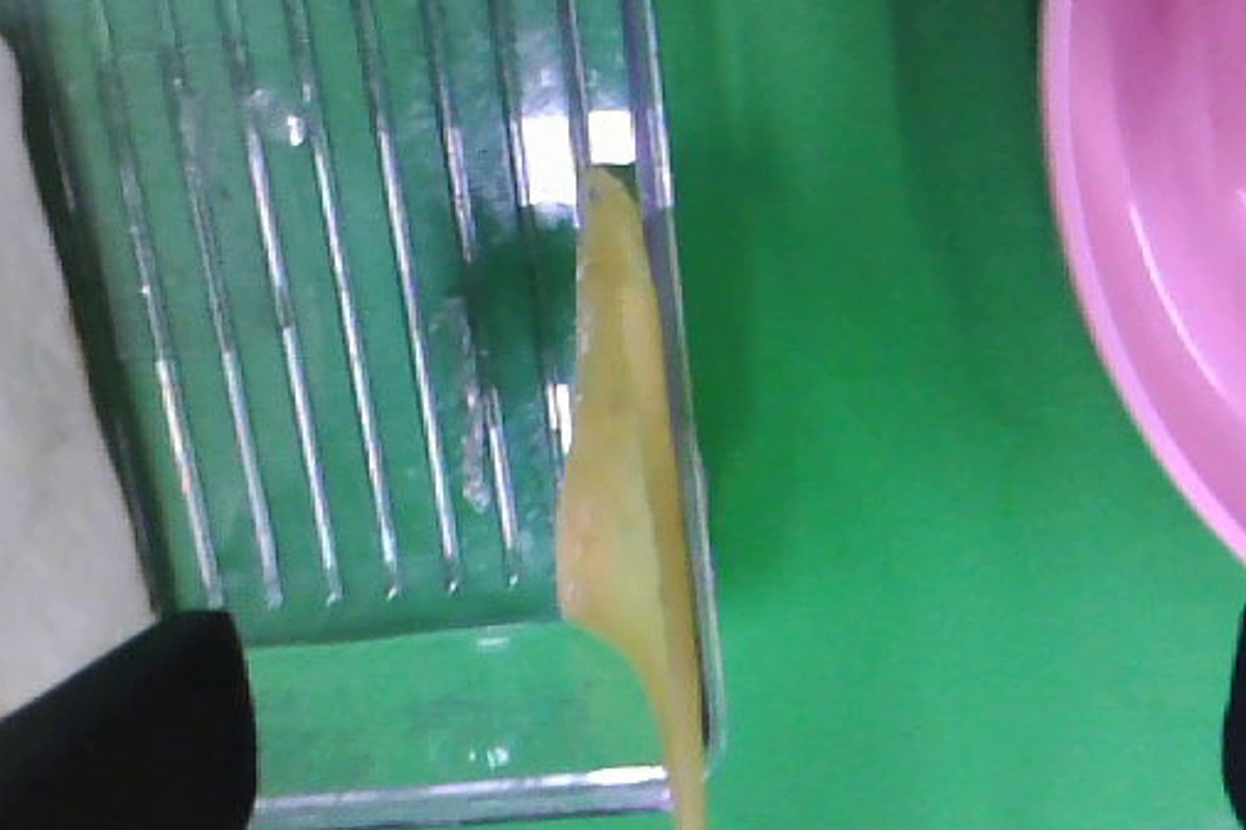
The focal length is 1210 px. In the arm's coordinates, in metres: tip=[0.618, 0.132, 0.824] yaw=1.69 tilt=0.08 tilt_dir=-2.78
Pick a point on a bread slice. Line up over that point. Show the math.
Bread slice: at (18, 402)
Where the gripper would land: (740, 400)
Gap right in the image ≈ -0.114 m
Gap up in the image ≈ 0.004 m
Image right, in the arm's axes = (cos(yaw), sin(yaw)) = (cos(1.69), sin(1.69)) = (-0.119, 0.993)
Image up, in the arm's axes = (-sin(yaw), cos(yaw)) = (-0.993, -0.119)
Move = gap right × image right + gap up × image up = -0.114 × (-0.119, 0.993) + 0.004 × (-0.993, -0.119) = (0.010, -0.114) m
Target = tip + move = (0.618, 0.132) + (0.010, -0.114) = (0.628, 0.018) m
Distance to move = √(0.010² + (-0.114)²) = 0.114 m
Lined up before the move (within 0.02 m)? 0.114 ≥ 0.02, so no
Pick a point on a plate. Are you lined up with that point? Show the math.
Plate: at (1190, 277)
Where the gripper would land: (740, 400)
Gap right in the image ≈ 0.072 m
Gap up in the image ≈ 0.026 m
Image right, in the arm's axes = (cos(yaw), sin(yaw)) = (cos(1.69), sin(1.69)) = (-0.119, 0.993)
Image up, in the arm's axes = (-sin(yaw), cos(yaw)) = (-0.993, -0.119)
Move = gap right × image right + gap up × image up = 0.072 × (-0.119, 0.993) + 0.026 × (-0.993, -0.119) = (-0.034, 0.068) m
Target = tip + move = (0.618, 0.132) + (-0.034, 0.068) = (0.584, 0.200) m
Distance to move = √((-0.034)² + 0.068²) = 0.076 m
Lined up (within 0.02 m)? 0.076 ≥ 0.02, so no
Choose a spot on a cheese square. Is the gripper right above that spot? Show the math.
Cheese square: at (629, 496)
Where the gripper would land: (740, 400)
Gap right in the image ≈ -0.017 m
Gap up in the image ≈ -0.009 m
Image right, in the arm's axes = (cos(yaw), sin(yaw)) = (cos(1.69), sin(1.69)) = (-0.119, 0.993)
Image up, in the arm's axes = (-sin(yaw), cos(yaw)) = (-0.993, -0.119)
Move = gap right × image right + gap up × image up = -0.017 × (-0.119, 0.993) + (-0.009) × (-0.993, -0.119) = (0.011, -0.016) m
Target = tip + move = (0.618, 0.132) + (0.011, -0.016) = (0.629, 0.116) m
Distance to move = √(0.011² + (-0.016)²) = 0.019 m
Lined up (within 0.02 m)? 0.019 < 0.02, so yes
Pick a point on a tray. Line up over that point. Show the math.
Tray: at (328, 323)
Where the gripper would land: (740, 400)
Gap right in the image ≈ -0.071 m
Gap up in the image ≈ 0.012 m
Image right, in the arm's axes = (cos(yaw), sin(yaw)) = (cos(1.69), sin(1.69)) = (-0.119, 0.993)
Image up, in the arm's axes = (-sin(yaw), cos(yaw)) = (-0.993, -0.119)
Move = gap right × image right + gap up × image up = -0.071 × (-0.119, 0.993) + 0.012 × (-0.993, -0.119) = (-0.003, -0.072) m
Target = tip + move = (0.618, 0.132) + (-0.003, -0.072) = (0.615, 0.060) m
Distance to move = √((-0.003)² + (-0.072)²) = 0.072 m
Lined up before the move (within 0.02 m)? 0.072 ≥ 0.02, so no
